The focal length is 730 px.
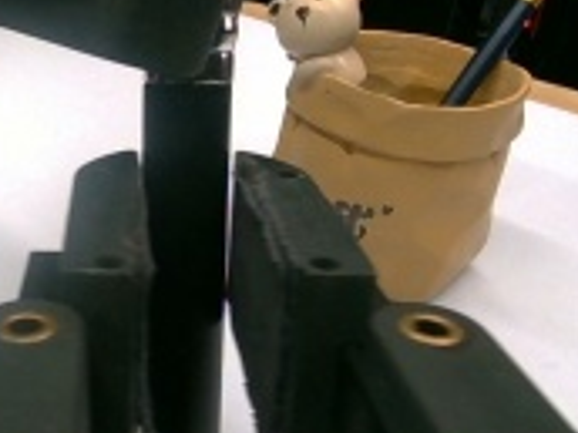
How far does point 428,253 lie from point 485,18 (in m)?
1.824

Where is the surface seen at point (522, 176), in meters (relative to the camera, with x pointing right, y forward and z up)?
(0.106, 0.377, 0.020)

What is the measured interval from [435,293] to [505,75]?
80 mm

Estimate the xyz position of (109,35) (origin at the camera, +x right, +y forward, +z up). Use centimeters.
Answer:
(-2.1, 8.2, 2.1)

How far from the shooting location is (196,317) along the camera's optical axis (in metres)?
0.091

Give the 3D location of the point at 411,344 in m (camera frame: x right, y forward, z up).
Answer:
(0.010, 0.070, -0.011)

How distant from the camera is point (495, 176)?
0.870ft

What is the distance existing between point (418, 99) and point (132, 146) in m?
0.143

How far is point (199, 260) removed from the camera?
0.090 meters

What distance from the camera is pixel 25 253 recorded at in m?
0.270

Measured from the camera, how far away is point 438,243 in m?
0.261

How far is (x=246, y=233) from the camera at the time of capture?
0.282 ft

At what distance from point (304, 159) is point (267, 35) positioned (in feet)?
0.984

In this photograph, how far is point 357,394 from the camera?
73 mm

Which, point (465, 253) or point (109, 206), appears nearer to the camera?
point (109, 206)

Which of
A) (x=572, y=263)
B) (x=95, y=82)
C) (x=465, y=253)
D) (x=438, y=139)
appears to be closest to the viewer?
(x=438, y=139)

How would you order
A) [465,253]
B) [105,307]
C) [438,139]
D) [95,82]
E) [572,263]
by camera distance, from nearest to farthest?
[105,307] → [438,139] → [465,253] → [572,263] → [95,82]

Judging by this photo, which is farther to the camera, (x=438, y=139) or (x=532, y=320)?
(x=532, y=320)

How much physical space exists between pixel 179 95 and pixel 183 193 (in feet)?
0.038

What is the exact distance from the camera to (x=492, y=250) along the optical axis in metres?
0.314

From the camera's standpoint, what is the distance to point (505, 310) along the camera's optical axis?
0.280m

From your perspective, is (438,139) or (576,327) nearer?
(438,139)

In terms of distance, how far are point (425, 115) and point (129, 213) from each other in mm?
170
